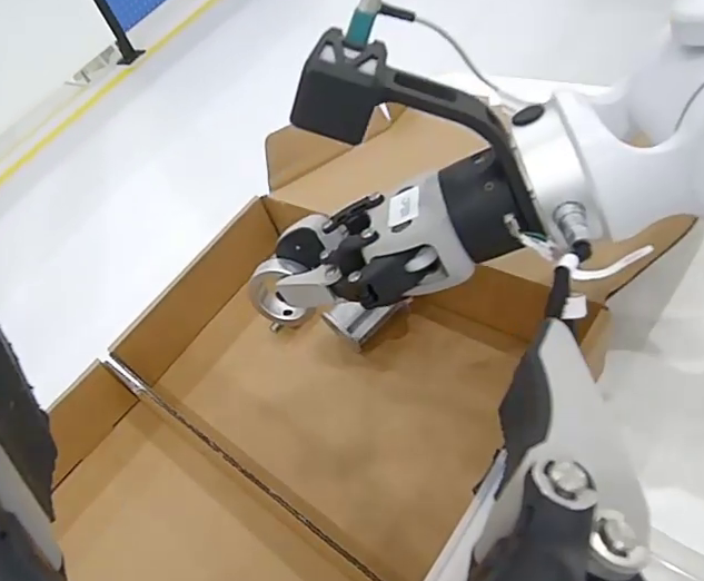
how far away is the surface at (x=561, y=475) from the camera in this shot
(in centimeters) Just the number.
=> 8.9
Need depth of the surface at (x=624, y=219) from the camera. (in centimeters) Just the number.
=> 25.7
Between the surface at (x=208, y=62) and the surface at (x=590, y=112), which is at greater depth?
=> surface at (x=208, y=62)
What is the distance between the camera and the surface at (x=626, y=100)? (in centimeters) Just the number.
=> 27.8
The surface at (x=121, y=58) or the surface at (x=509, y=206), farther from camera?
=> surface at (x=121, y=58)
